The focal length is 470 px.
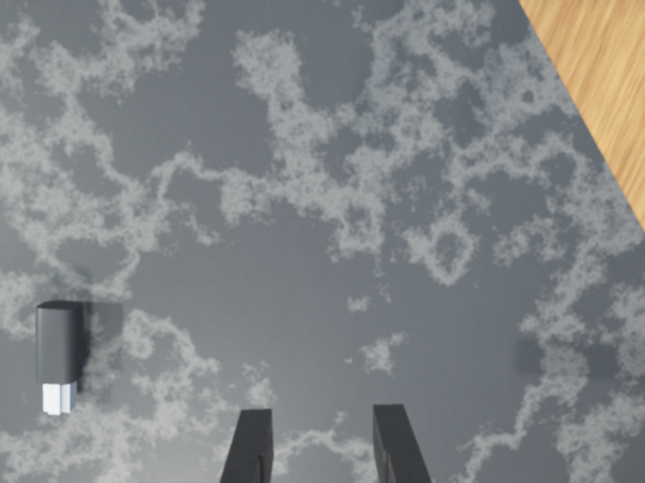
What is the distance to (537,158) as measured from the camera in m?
0.219

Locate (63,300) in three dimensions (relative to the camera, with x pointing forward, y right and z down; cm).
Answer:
(22.0, -12.1, 2.8)

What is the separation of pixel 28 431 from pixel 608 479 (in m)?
0.295

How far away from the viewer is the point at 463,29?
0.689ft

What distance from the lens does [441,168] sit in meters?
0.218

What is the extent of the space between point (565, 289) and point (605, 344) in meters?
0.036

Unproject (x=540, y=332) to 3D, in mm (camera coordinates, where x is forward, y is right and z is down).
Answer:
(232, 108, 45)

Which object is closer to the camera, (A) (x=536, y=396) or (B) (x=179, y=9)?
(B) (x=179, y=9)

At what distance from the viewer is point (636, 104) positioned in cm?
21.8

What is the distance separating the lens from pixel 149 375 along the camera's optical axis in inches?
8.93

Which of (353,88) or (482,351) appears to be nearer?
(353,88)

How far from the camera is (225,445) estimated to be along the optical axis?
233mm

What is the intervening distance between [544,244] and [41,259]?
0.778 ft

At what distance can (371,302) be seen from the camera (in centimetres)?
22.6

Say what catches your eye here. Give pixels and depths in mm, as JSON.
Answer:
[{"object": "plug", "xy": [59, 352], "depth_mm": 208}]

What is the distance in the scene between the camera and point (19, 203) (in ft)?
0.699

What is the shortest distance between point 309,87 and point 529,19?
4.08 inches
